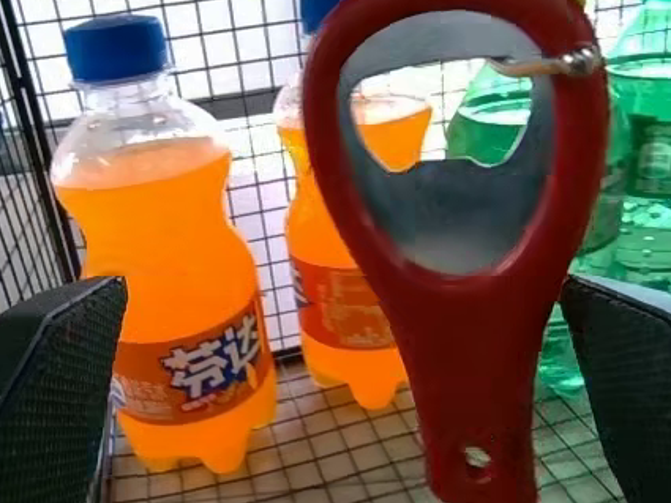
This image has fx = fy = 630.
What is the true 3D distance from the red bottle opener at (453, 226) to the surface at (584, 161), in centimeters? 2.1cm
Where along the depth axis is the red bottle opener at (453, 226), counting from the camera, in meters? 0.096m
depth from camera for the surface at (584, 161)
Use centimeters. 8.2cm
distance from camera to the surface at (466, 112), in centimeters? 23.0cm
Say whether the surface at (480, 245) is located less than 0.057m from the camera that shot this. no
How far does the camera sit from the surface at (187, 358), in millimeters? 214mm
